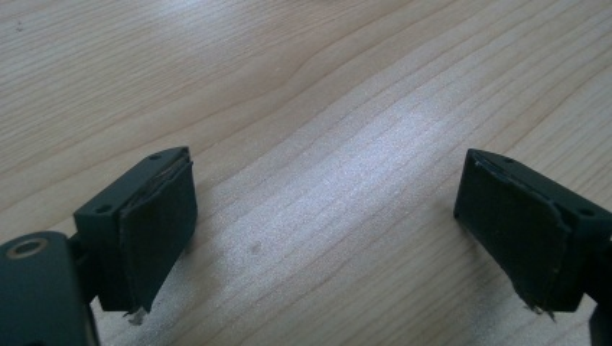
> What is the depth value of the point at (540,316)?
Maybe 9.1 centimetres.
> Guess how far the point at (464,284) is from the lens.
9.4 centimetres, roughly.
> Is the point at (201,211) farther from the camera than the point at (458,41)? Write 1 for yes and 0 for no.
0
